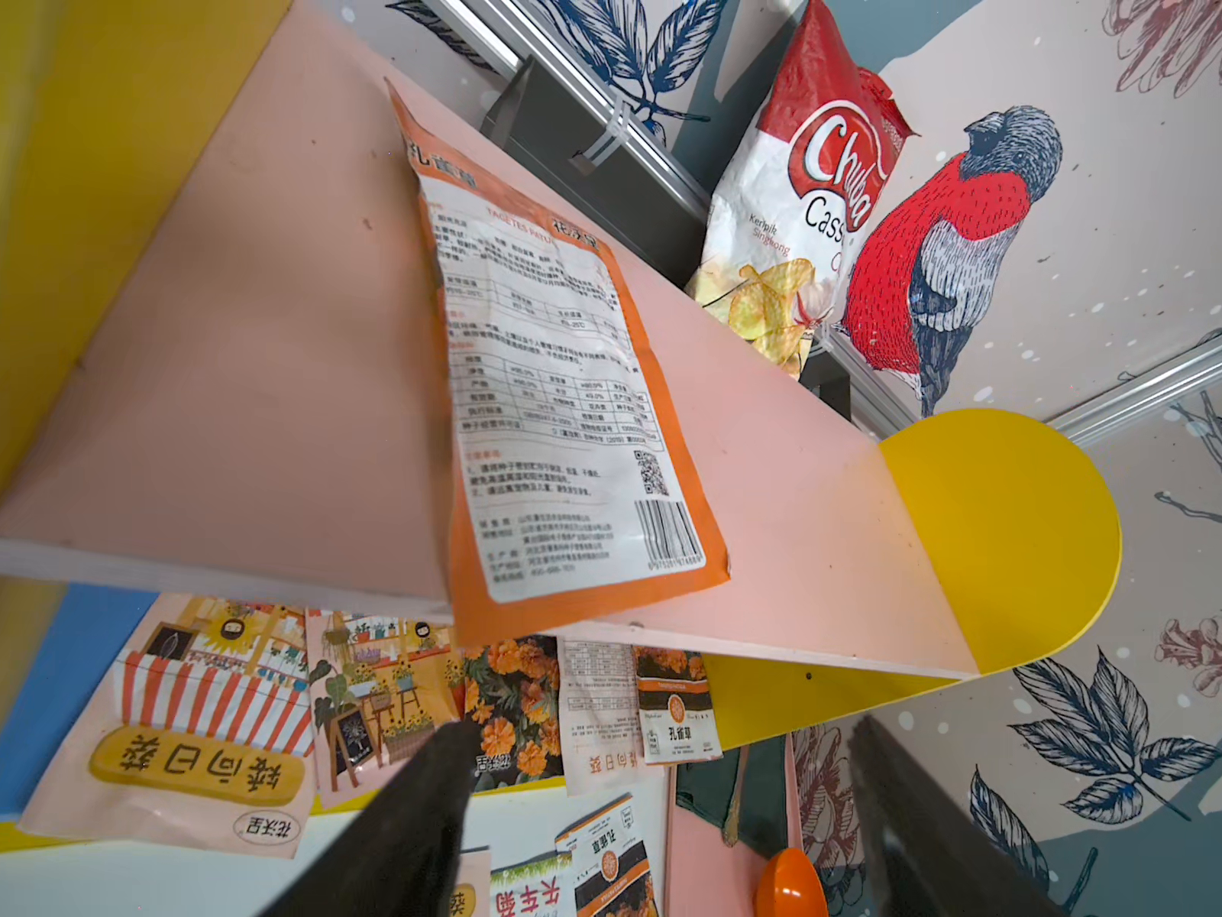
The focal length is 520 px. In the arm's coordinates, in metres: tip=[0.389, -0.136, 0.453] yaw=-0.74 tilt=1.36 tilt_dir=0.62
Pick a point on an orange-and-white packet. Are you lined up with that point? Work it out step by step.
Orange-and-white packet: at (586, 533)
Where the gripper would land if lowered straight down: (553, 780)
Gap right in the image ≈ -0.002 m
Gap up in the image ≈ 0.057 m
Image right, in the arm's axes = (cos(yaw), sin(yaw)) = (cos(-0.74), sin(-0.74)) = (0.738, -0.674)
Image up, in the arm's axes = (-sin(yaw), cos(yaw)) = (0.674, 0.738)
Move = gap right · image right + gap up · image up = -0.002 · (0.738, -0.674) + 0.057 · (0.674, 0.738) = (0.037, 0.043) m
Target = tip + move = (0.389, -0.136) + (0.037, 0.043) = (0.426, -0.093) m
Distance to move = √(0.037² + 0.043²) = 0.057 m
Lined up (within 0.02 m)? 0.057 ≥ 0.02, so no
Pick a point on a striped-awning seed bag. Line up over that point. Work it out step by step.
Striped-awning seed bag: at (183, 762)
Where the gripper would land if lowered straight down: (553, 780)
Gap right in the image ≈ -0.040 m
Gap up in the image ≈ 0.048 m
Image right, in the arm's axes = (cos(yaw), sin(yaw)) = (cos(-0.74), sin(-0.74)) = (0.738, -0.674)
Image up, in the arm's axes = (-sin(yaw), cos(yaw)) = (0.674, 0.738)
Move = gap right · image right + gap up · image up = -0.040 · (0.738, -0.674) + 0.048 · (0.674, 0.738) = (0.003, 0.062) m
Target = tip + move = (0.389, -0.136) + (0.003, 0.062) = (0.392, -0.074) m
Distance to move = √(0.003² + 0.062²) = 0.062 m
Lined up before the move (within 0.02 m)? 0.062 ≥ 0.02, so no
